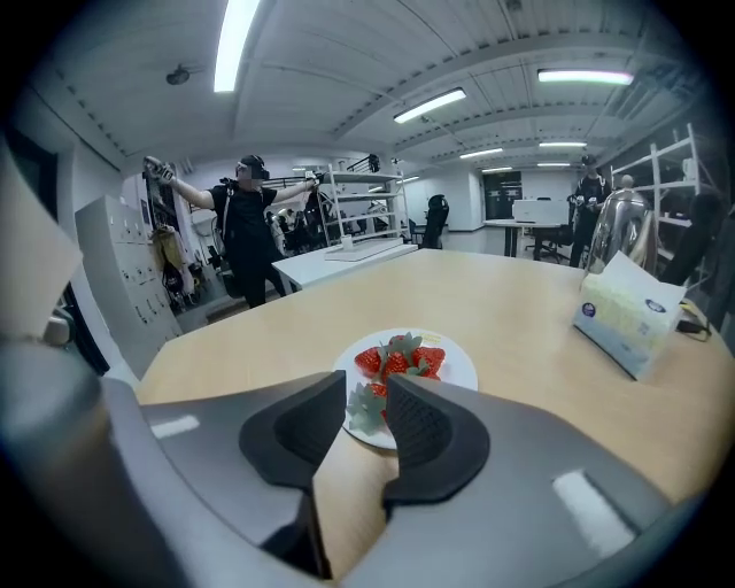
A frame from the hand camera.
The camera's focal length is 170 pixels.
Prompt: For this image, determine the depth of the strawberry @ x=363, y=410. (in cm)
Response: Somewhere near 12.3 centimetres.

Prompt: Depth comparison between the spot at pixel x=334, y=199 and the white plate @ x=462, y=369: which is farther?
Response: The spot at pixel x=334, y=199 is the farther one.

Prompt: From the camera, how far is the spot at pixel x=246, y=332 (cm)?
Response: I'd say 31.2 centimetres.

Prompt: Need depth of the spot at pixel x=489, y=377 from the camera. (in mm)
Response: It's about 146 millimetres away.

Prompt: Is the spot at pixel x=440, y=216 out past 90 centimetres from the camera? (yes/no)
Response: Yes

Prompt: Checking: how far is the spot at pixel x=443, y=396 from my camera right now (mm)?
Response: Somewhere near 68 millimetres.

